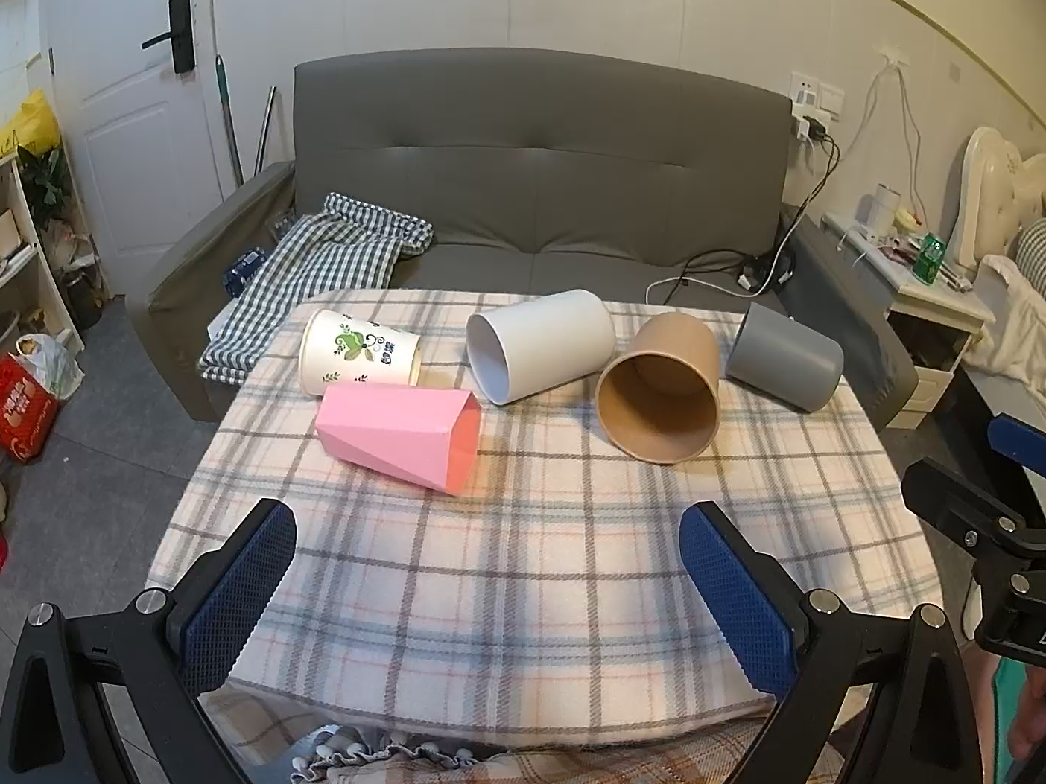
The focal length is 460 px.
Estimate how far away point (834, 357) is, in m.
0.308
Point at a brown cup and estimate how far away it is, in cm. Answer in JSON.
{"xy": [655, 394], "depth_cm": 35.5}
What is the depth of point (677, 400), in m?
0.348
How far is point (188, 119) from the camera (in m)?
0.979
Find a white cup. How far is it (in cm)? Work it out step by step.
Location: (341, 348)
Edges: (299, 352), (419, 352)
Span in pixels = 419 - 299 = 120 px
Real span ≈ 8.6 cm
Depth = focal length · real span / span in pixels = 460 · 8.6 / 120 = 33.0 cm
